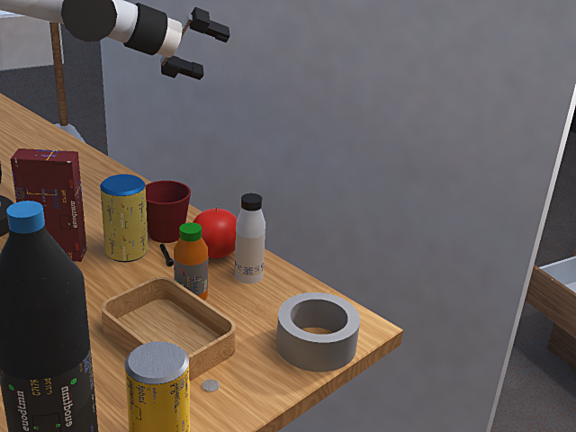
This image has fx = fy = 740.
nearer the camera? the spot at pixel (282,270) or the spot at pixel (566,294)
Options: the spot at pixel (566,294) | the spot at pixel (282,270)
Answer: the spot at pixel (282,270)
What's the camera's distance to the bottle at (192,260)?
Options: 1974 millimetres | 7355 millimetres | 1022 millimetres | 3810 millimetres
Answer: 1022 millimetres
Is it the spot at pixel (153,167) or the box at (54,193) that's closer to the camera?
Options: the spot at pixel (153,167) | the box at (54,193)
Answer: the box at (54,193)
What is the distance between the camera and the spot at pixel (446,131)?
Options: 1309 millimetres | 1974 millimetres | 868 millimetres
Answer: 1309 millimetres
From this vantage point, how far off is the spot at pixel (200,252)?
Options: 1025 millimetres | 10080 millimetres | 4705 millimetres | 2196 millimetres
Answer: 1025 millimetres
Of the spot at pixel (37,221) and the spot at pixel (31,137), which has the smaller depth?
Options: the spot at pixel (37,221) | the spot at pixel (31,137)
Answer: the spot at pixel (37,221)
